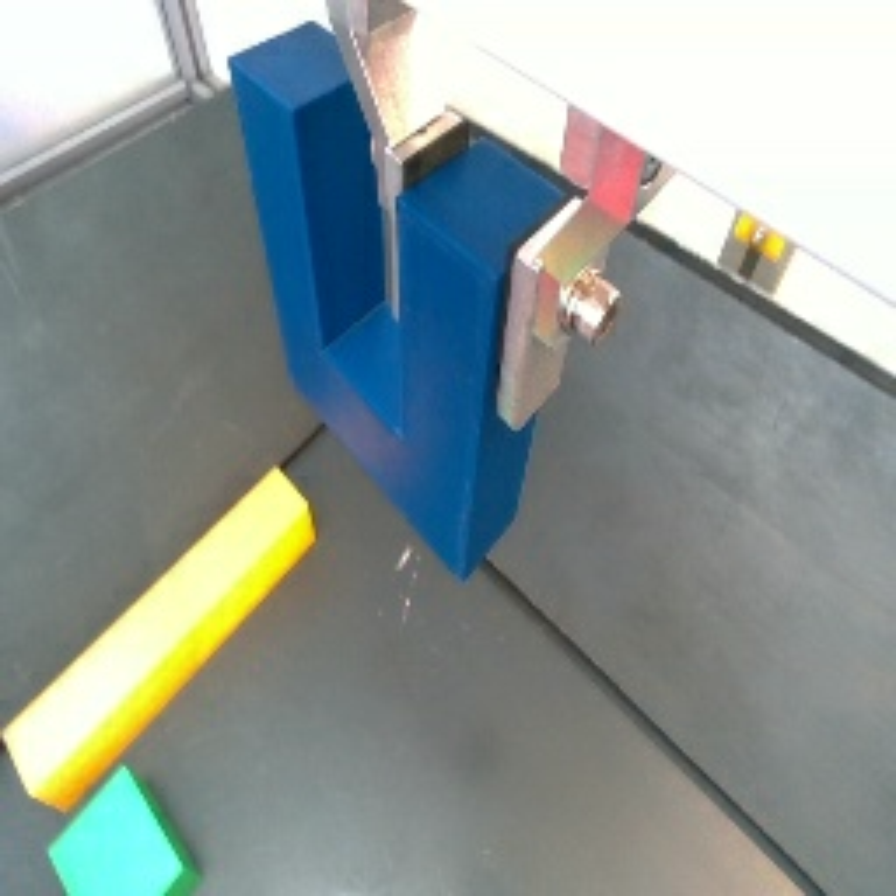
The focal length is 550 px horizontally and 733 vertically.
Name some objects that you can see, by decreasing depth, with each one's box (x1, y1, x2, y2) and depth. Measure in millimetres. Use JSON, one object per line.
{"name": "yellow rectangular block", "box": [4, 469, 315, 812], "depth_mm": 319}
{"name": "green block", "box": [49, 766, 200, 896], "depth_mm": 298}

